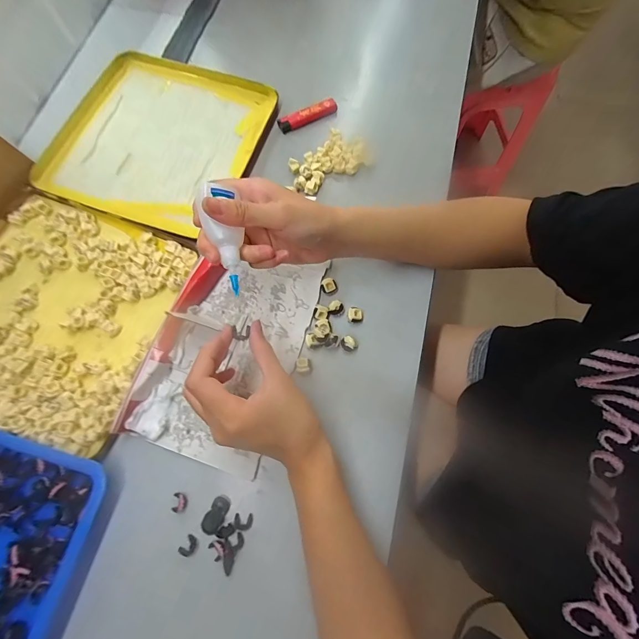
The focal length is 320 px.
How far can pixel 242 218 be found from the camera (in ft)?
0.812

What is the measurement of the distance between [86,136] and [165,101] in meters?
0.111

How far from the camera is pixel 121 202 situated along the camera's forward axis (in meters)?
0.375

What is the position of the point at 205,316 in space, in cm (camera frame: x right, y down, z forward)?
(-11.9, -0.3, 33.2)

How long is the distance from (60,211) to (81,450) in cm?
26.5

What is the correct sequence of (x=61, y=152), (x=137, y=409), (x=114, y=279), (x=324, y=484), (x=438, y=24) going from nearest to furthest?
(x=324, y=484)
(x=137, y=409)
(x=114, y=279)
(x=61, y=152)
(x=438, y=24)

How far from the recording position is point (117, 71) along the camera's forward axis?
43.3cm

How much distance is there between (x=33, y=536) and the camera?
27.4 cm

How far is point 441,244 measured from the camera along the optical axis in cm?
32.9

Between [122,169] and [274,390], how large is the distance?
1.153 feet

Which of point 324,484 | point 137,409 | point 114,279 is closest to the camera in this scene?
point 324,484

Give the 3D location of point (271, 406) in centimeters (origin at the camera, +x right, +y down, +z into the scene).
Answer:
(-3.6, 6.4, 23.7)

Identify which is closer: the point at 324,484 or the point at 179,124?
the point at 324,484

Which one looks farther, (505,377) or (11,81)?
(505,377)

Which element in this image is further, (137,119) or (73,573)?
(137,119)

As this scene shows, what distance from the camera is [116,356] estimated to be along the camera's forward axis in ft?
1.083

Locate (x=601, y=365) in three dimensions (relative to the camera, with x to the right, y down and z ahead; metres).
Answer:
(0.218, 0.035, 0.246)

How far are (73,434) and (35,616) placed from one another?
14.0 cm

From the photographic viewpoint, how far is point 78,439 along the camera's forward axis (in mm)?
294

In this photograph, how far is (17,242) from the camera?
14.01 inches

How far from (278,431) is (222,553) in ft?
0.439

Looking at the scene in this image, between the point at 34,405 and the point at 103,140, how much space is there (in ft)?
1.073

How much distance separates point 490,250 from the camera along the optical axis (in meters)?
0.334
